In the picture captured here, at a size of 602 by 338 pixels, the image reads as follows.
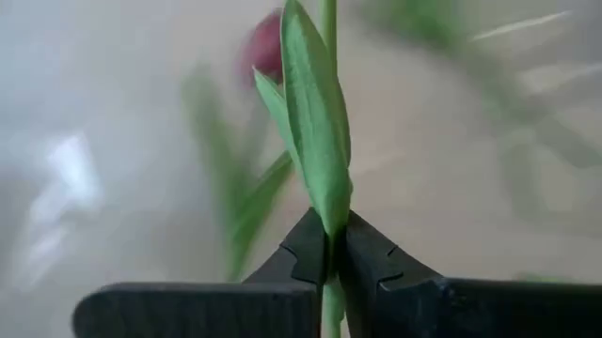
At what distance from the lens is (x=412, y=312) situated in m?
0.045

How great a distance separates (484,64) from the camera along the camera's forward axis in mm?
268

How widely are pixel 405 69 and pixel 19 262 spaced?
0.883ft

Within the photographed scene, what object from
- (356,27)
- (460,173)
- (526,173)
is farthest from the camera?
(526,173)

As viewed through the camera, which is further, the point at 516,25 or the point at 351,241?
the point at 516,25

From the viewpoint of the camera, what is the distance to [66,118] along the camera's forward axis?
16.1 cm

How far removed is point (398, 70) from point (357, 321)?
0.681 feet

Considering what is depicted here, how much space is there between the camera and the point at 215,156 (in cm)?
18.6

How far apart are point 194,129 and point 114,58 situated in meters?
0.058

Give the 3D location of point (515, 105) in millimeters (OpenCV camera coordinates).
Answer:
(197, -61, 279)

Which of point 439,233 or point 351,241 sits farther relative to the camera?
point 439,233

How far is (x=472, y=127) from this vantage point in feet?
0.847

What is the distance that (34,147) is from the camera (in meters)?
0.155

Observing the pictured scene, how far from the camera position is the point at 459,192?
0.817ft

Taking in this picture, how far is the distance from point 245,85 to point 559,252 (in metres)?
0.324

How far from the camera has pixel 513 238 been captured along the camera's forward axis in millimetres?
268

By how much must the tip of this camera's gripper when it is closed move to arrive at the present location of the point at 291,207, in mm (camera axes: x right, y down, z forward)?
(-18, 5, 91)

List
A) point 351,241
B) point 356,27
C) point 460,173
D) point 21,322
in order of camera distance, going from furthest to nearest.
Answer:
point 460,173, point 356,27, point 21,322, point 351,241

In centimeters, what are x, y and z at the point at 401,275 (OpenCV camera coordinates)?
(2.0, 2.1, 6.1)

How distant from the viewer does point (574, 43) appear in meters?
0.314

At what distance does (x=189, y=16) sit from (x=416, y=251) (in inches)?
8.86

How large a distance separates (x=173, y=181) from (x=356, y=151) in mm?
122

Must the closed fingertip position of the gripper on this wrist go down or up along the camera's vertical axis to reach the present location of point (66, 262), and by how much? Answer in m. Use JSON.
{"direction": "down", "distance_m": 0.028}

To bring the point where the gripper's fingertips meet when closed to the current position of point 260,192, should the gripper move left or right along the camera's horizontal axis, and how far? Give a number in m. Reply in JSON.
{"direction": "left", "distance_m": 0.037}

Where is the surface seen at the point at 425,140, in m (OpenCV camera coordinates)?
(0.097, -0.025, 0.240)

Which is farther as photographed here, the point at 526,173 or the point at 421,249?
the point at 526,173

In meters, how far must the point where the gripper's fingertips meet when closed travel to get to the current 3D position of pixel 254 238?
0.094
